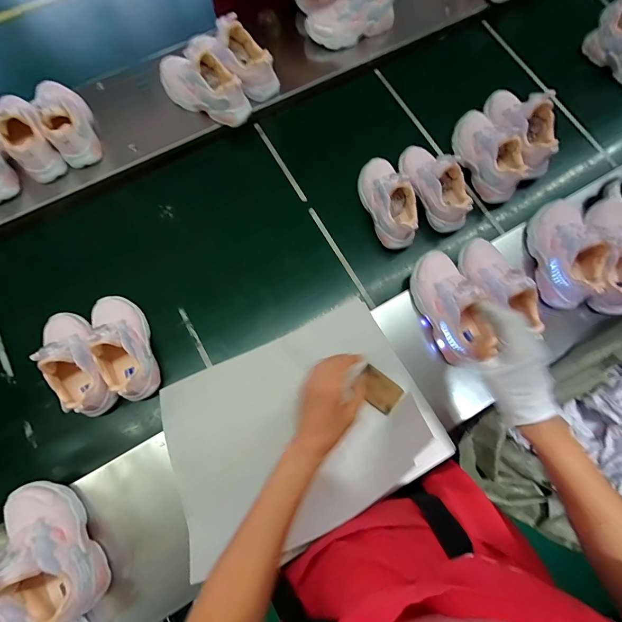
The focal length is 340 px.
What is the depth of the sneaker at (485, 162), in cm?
70.0
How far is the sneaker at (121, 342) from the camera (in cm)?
57.7
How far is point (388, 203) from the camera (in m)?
0.625
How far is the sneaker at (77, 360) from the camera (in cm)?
55.9
